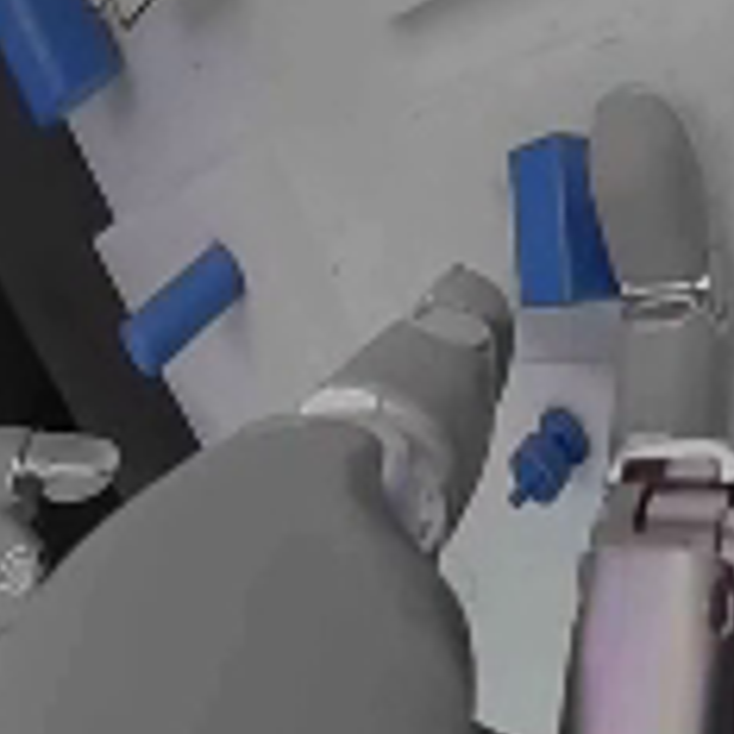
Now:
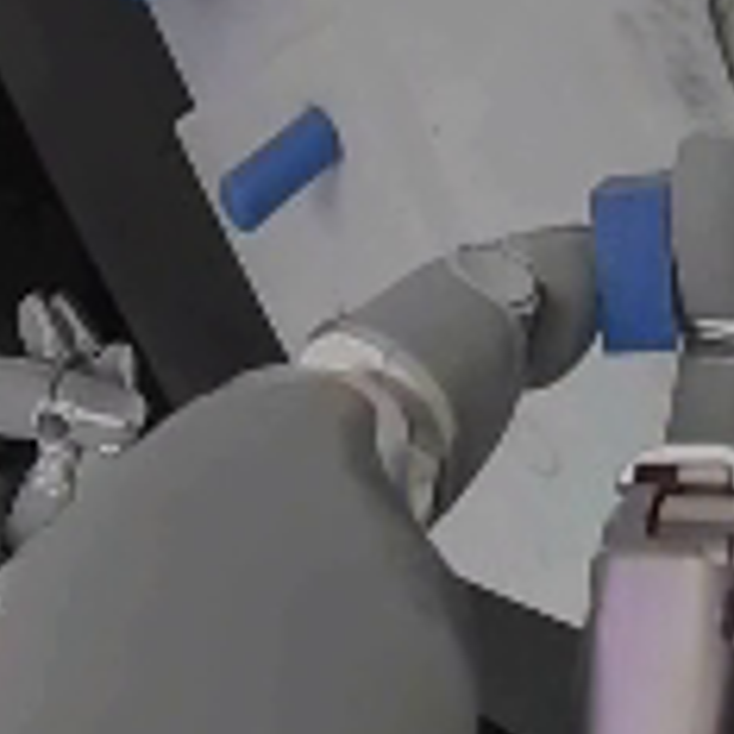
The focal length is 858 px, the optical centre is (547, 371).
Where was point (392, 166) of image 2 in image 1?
[295, 302]
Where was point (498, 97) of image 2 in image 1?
[391, 245]
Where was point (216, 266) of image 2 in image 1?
[144, 384]
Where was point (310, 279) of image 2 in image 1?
[230, 401]
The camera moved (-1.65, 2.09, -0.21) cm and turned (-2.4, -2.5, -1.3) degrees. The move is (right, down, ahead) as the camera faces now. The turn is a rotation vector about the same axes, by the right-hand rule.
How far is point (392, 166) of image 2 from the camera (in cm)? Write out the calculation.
Match in image 1: (295, 302)
Lens distortion: too large to triangulate
Depth ≈ 24.6 cm
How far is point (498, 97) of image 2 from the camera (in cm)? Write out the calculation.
Match in image 1: (391, 245)
Lens distortion: too large to triangulate
Depth ≈ 21.3 cm
